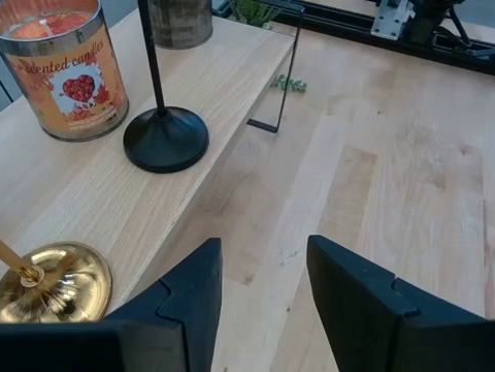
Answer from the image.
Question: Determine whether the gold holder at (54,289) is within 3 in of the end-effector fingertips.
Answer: no

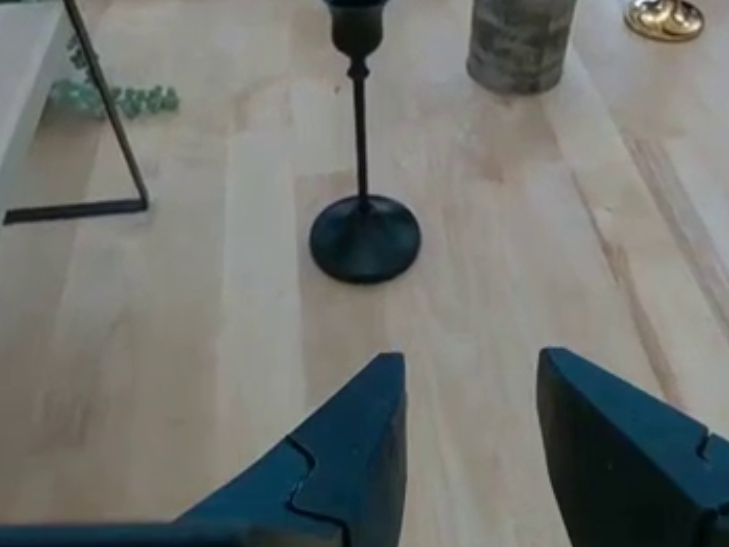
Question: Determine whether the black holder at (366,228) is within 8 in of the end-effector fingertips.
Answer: no

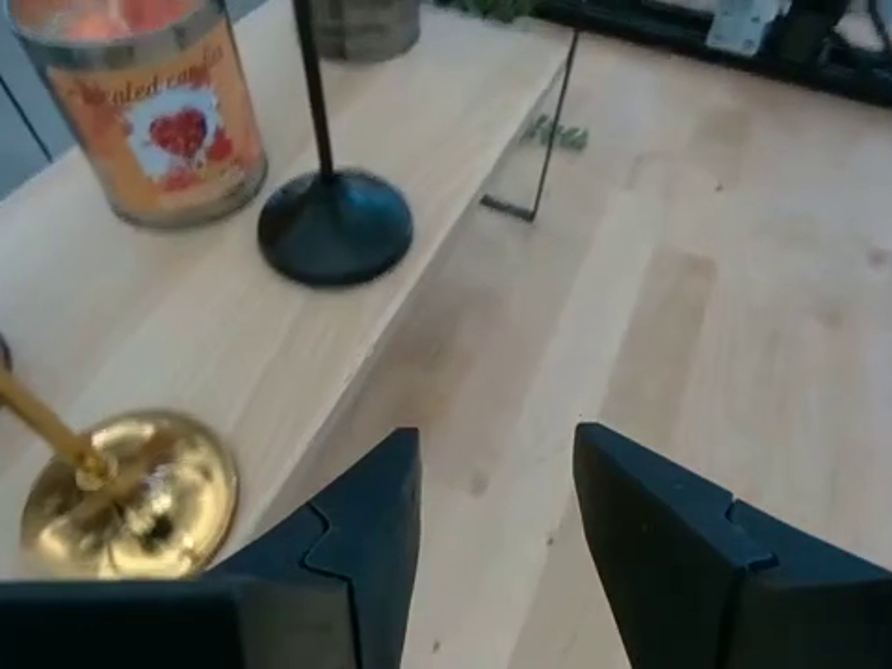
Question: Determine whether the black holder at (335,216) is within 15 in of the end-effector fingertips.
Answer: yes

